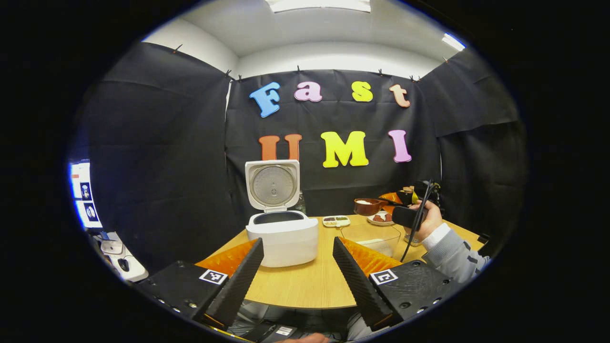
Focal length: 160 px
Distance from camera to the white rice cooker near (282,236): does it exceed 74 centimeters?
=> no
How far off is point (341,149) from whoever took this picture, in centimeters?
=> 101.8 centimeters
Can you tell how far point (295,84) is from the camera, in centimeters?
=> 103.5 centimeters
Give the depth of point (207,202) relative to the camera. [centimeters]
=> 81.3 centimeters
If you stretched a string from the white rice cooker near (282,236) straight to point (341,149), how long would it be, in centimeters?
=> 81.8 centimeters
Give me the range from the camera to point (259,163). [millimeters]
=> 573 millimeters
